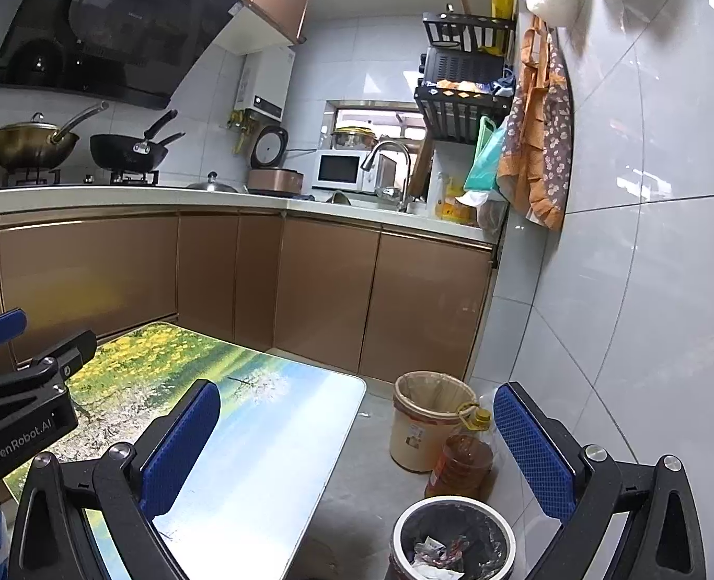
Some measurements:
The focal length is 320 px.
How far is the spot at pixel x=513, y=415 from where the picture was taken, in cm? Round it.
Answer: Looks like 9 centimetres.
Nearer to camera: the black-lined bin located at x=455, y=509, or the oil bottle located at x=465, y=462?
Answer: The black-lined bin sits closer.
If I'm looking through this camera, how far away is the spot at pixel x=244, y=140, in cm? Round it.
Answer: The spot at pixel x=244, y=140 sits about 171 centimetres away.
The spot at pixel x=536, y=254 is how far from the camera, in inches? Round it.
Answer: Somewhere near 36 inches.
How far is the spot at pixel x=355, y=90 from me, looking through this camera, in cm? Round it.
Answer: Estimated at 174 centimetres.
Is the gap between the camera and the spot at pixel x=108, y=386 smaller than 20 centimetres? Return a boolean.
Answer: False
